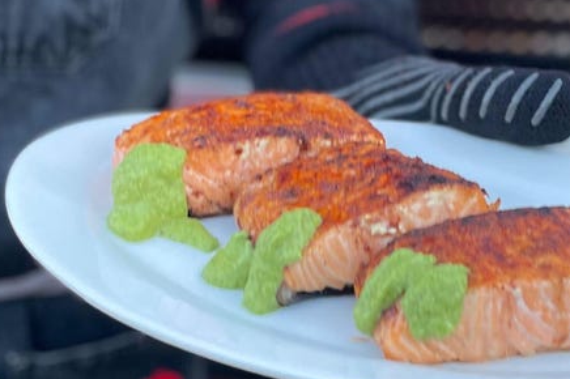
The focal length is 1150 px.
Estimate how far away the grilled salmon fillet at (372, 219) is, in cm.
72.1
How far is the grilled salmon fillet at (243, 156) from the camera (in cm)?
77.8
